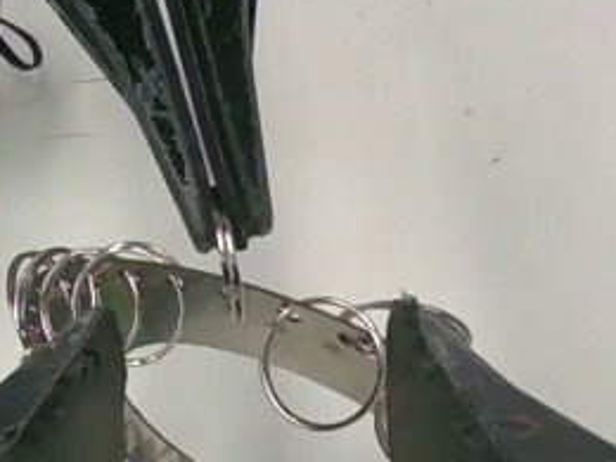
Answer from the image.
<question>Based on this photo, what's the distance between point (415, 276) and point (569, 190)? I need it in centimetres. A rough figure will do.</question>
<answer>Looks like 10 centimetres.</answer>
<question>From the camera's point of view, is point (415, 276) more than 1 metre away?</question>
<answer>No.</answer>
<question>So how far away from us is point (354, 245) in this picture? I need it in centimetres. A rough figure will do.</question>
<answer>Point (354, 245) sits about 51 centimetres away.</answer>
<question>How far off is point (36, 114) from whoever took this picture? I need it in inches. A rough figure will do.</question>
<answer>That's 22 inches.</answer>
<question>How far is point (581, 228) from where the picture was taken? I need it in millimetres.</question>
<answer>Point (581, 228) sits about 513 millimetres away.</answer>
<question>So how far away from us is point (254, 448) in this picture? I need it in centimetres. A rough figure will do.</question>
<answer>I'd estimate 45 centimetres.</answer>
